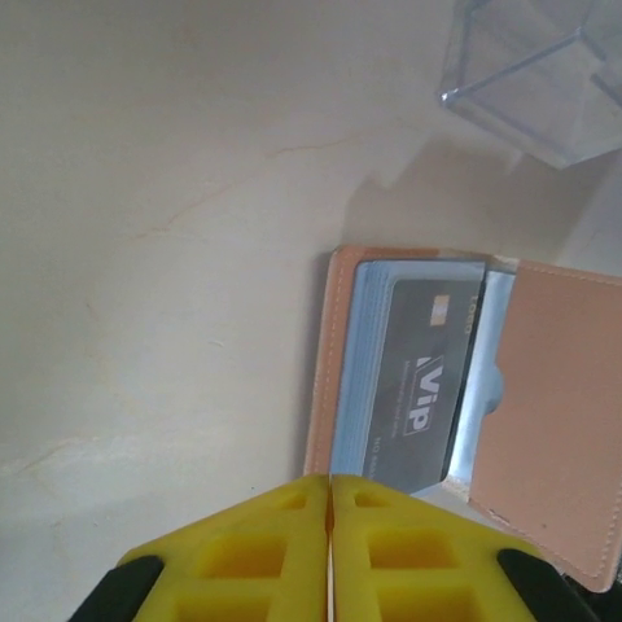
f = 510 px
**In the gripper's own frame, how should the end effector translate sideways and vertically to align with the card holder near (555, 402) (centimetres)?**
It's 7.9 cm right and 3.4 cm down.

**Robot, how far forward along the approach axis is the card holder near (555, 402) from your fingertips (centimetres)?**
7.7 cm more.

